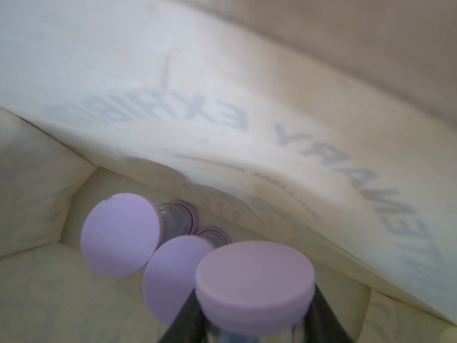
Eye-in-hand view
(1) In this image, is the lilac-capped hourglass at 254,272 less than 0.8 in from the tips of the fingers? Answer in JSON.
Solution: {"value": false}
